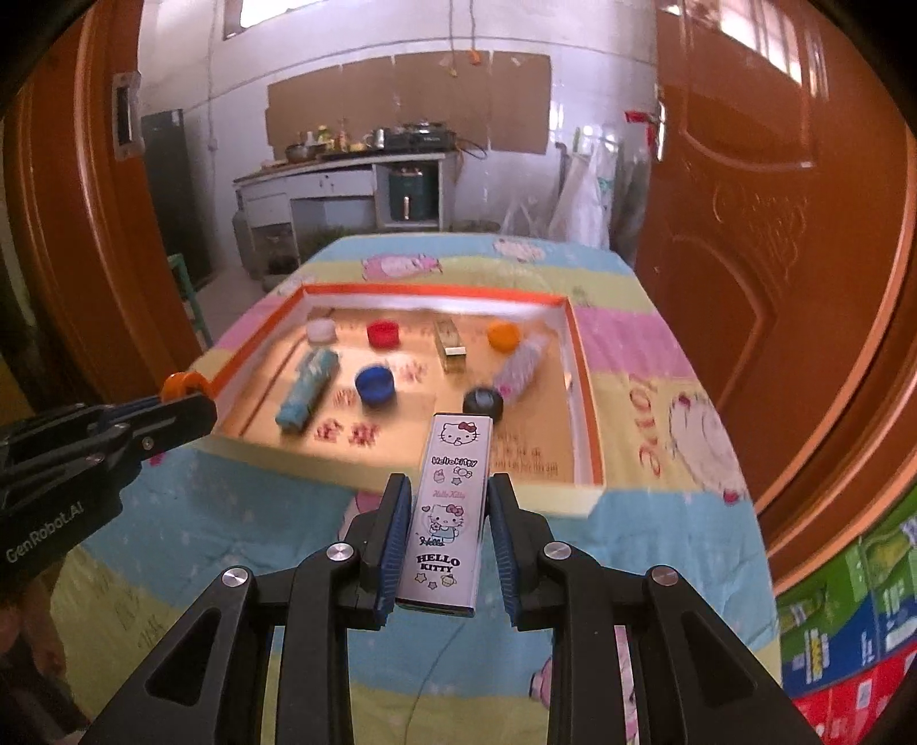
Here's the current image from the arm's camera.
[request] Planning a pinch grasp on the white Hello Kitty box at column 450, row 505: how wide is it? I need it in centimeters.
[reply] 2.3 cm
[request] Between the white Hello Kitty box at column 450, row 505 and the orange-rimmed box at column 591, row 402, what's closest to the camera?
[reply] The white Hello Kitty box
[request] Tell me how far into the scene the orange cap sits, measured from the camera. I need it in centimeters.
[reply] 12.3 cm
